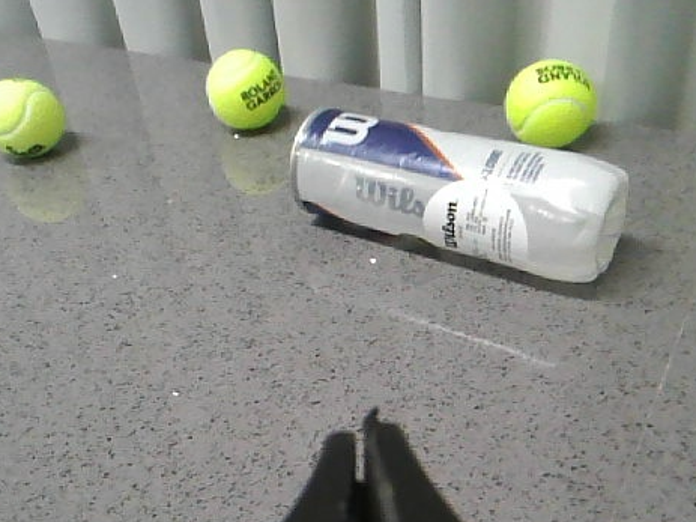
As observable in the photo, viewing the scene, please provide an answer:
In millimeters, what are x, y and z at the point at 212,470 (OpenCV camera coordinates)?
(-65, 100, 354)

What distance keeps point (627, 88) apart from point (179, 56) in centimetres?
49.6

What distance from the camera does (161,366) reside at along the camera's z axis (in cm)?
41.9

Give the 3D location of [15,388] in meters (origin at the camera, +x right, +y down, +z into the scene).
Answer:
(-0.184, 0.071, 0.412)

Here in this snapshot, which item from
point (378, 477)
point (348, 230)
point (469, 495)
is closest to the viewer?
point (378, 477)

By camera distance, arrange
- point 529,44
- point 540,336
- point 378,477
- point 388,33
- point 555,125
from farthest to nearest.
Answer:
point 388,33 > point 529,44 > point 555,125 > point 540,336 > point 378,477

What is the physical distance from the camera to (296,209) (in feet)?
1.824

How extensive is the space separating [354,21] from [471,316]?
1.335 feet

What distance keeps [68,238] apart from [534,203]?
1.096ft

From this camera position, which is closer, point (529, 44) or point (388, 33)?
point (529, 44)

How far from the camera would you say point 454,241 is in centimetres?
45.0

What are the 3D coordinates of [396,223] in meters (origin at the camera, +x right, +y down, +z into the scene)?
(0.031, -0.024, 0.471)

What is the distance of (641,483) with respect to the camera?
1.081 ft

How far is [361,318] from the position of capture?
1.452 ft

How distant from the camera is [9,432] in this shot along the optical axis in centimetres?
38.5

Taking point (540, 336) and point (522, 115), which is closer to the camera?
point (540, 336)

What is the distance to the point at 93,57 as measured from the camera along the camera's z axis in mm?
873

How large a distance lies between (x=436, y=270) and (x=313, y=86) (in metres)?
0.346

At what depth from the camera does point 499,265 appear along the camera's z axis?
0.477 meters

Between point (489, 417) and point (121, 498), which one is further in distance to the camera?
point (489, 417)

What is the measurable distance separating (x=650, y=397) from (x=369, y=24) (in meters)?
0.491

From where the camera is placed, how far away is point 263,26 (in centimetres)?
78.7

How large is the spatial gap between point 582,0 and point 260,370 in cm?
41.0
